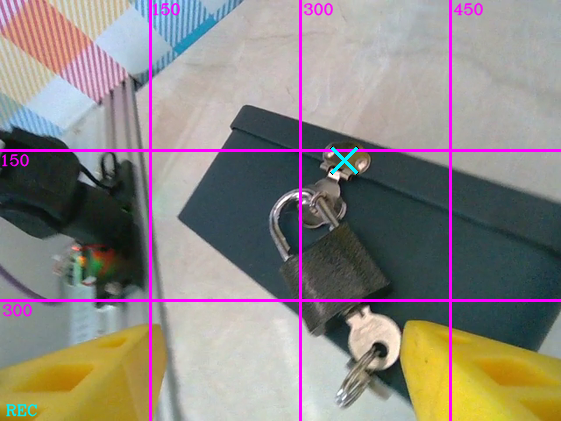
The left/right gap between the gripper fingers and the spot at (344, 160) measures 2.7 cm to the right.
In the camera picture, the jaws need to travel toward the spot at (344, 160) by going up.
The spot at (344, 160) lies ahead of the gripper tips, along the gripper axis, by 7.3 cm.
